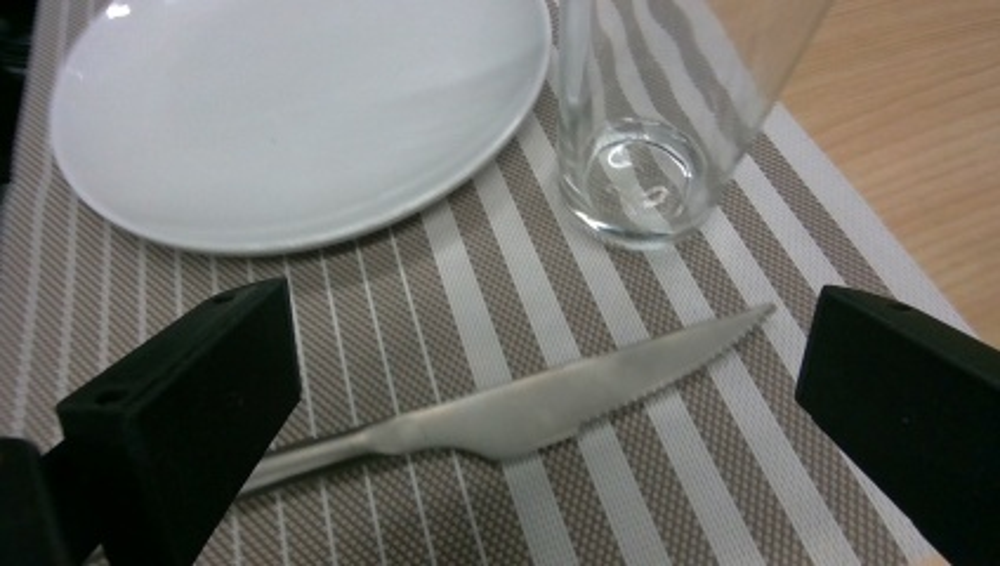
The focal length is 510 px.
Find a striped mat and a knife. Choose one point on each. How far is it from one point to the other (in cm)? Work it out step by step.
Striped mat: pixel (711, 496), depth ≈ 14.0 cm
Knife: pixel (520, 409), depth ≈ 14.9 cm
Difference across the image ≈ 5.7 cm
Depth difference = 14.9 - 14.0 = 0.9 cm
Distance = √(difference across the image² + depth difference²) = √(5.7² + 0.9²) = 5.8 cm
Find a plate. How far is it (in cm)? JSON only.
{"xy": [293, 121], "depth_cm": 20.9}
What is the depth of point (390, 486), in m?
0.145
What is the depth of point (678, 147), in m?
0.131
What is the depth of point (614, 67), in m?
0.117
